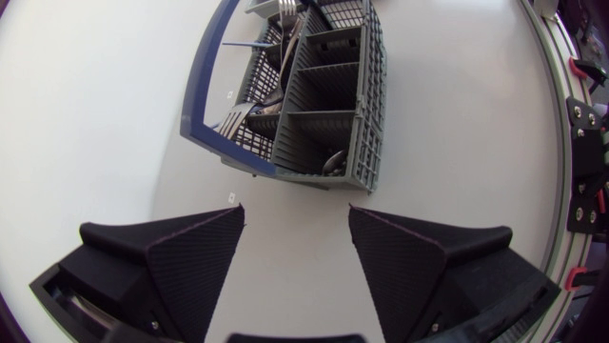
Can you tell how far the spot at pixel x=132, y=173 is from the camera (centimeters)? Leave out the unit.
52.0

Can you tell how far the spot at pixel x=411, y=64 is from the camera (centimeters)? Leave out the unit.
25.6

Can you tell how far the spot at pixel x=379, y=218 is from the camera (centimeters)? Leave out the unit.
7.4

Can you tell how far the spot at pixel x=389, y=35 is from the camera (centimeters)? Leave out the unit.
28.4

